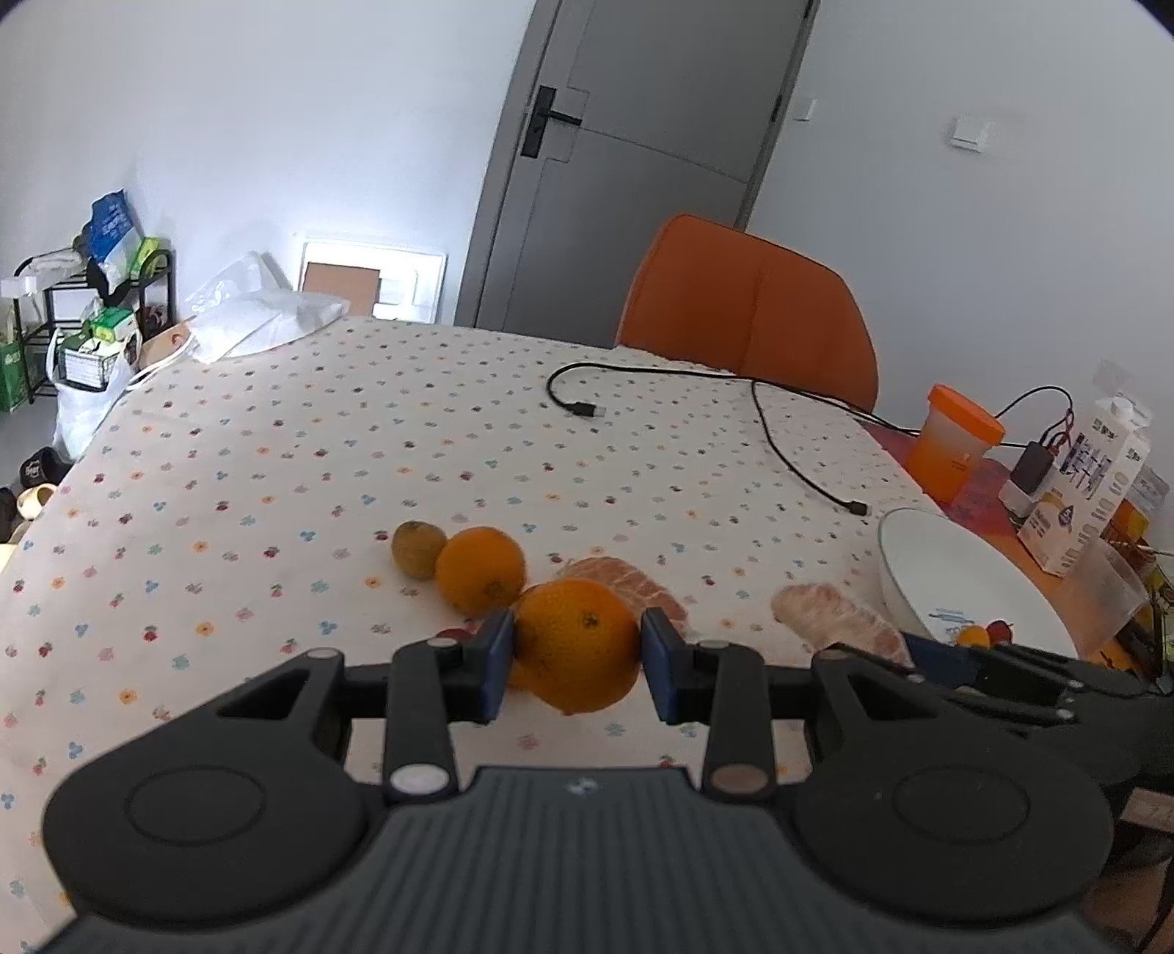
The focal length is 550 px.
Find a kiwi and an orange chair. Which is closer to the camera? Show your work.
Kiwi: at (419, 550), depth ≈ 23.7 cm
Orange chair: at (749, 309), depth ≈ 81.8 cm
Comparison: 23.7 < 81.8
Answer: kiwi
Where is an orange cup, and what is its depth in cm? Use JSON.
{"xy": [954, 441], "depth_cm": 48.9}
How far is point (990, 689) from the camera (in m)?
0.18
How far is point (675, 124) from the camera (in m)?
1.44
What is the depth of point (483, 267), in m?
1.61
